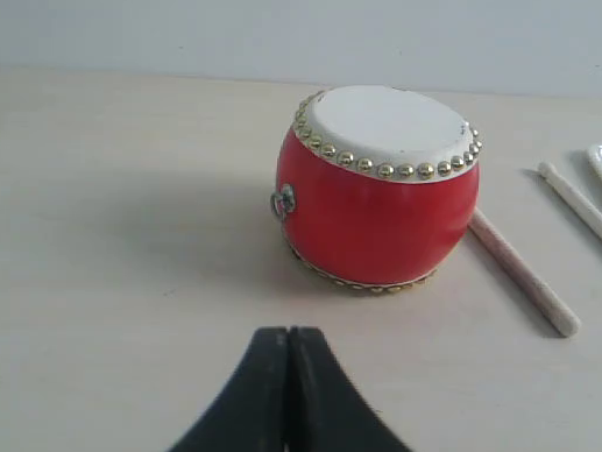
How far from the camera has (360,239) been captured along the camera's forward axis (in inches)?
14.26

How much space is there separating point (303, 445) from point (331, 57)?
64.2 cm

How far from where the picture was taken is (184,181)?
0.492m

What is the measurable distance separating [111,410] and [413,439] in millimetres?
162

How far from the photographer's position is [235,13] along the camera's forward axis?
63.3 cm

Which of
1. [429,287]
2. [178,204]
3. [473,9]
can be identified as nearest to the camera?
[429,287]

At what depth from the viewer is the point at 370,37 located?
67.0cm

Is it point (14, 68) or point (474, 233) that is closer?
point (474, 233)

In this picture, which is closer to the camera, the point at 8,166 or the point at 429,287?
the point at 429,287

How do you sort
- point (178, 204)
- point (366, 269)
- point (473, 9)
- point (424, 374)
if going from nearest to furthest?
1. point (424, 374)
2. point (366, 269)
3. point (178, 204)
4. point (473, 9)

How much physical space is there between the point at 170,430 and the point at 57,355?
0.275ft

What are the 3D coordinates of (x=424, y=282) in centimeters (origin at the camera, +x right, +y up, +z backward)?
(9.0, -4.1, -42.1)

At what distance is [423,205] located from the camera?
1.147ft

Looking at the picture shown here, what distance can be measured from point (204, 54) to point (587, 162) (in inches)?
17.10

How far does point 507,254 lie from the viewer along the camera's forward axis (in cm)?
45.0

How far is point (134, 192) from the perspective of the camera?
46.9cm

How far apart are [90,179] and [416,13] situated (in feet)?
1.351

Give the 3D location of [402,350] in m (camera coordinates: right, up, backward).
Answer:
(0.064, -0.078, -0.365)

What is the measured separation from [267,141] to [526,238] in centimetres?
25.5

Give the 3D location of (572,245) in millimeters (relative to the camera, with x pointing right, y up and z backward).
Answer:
(223, -16, -482)

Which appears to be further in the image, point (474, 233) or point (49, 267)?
point (474, 233)

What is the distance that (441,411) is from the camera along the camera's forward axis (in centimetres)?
33.1

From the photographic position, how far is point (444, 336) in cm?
37.8
